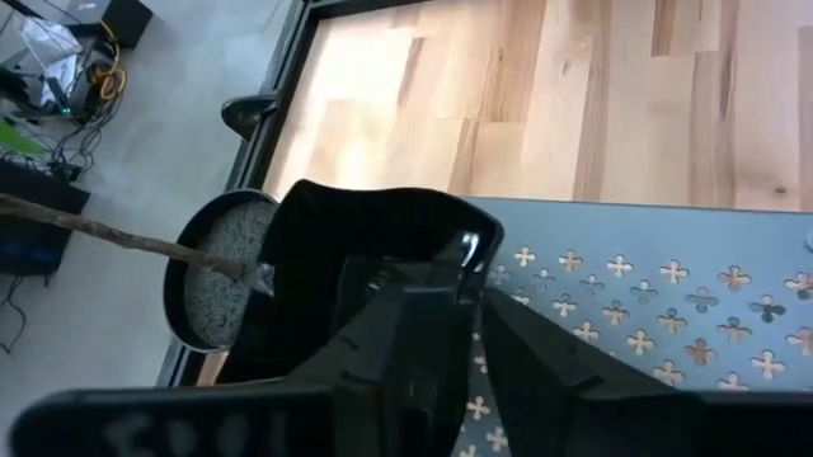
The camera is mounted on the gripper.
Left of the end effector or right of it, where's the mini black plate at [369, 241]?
I'd say left.
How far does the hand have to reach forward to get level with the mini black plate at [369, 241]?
About 42 mm.
